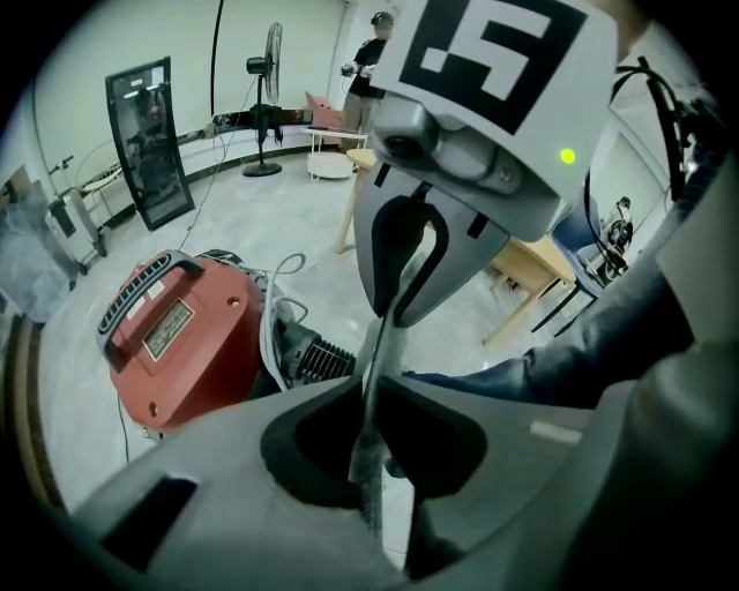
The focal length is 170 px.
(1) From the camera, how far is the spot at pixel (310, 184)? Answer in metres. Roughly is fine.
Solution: around 1.40 m
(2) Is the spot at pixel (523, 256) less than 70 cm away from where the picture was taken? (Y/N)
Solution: Y
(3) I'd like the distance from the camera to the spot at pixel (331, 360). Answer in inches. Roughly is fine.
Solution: around 7 in
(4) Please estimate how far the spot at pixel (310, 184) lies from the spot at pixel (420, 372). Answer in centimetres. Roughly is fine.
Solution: around 167 cm
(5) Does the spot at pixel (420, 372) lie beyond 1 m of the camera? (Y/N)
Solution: N
